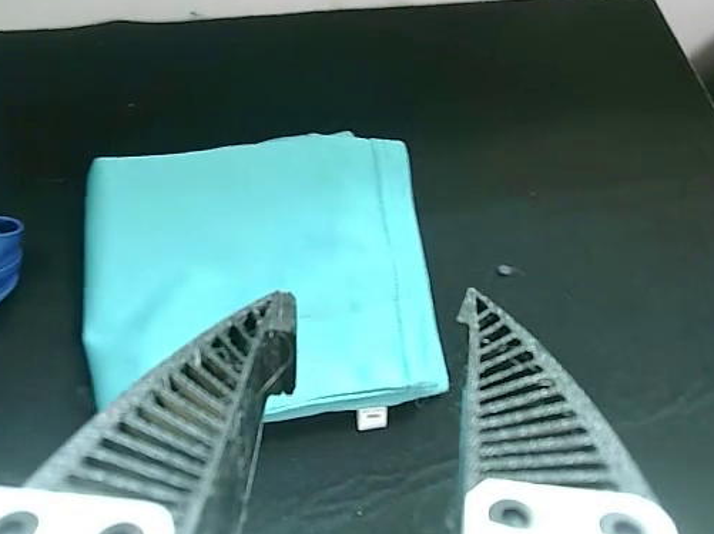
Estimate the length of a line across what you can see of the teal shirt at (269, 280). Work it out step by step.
Actual span ≈ 17.7 cm
Edge pixels: (84, 302), (425, 263)
Apparent span = √((425 - 84)² + (302 - 263)²) = 343 px
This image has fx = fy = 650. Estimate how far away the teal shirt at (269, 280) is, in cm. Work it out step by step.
Distance = focal length × actual span / apparent span = 650 × 17.7 / 343 = 33.5 cm
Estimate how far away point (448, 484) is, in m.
0.322
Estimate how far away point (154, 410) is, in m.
0.096
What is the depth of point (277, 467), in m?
0.314
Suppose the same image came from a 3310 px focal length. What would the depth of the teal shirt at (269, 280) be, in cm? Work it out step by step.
Distance = focal length × actual span / apparent span = 3310 × 17.7 / 343 = 170.8 cm
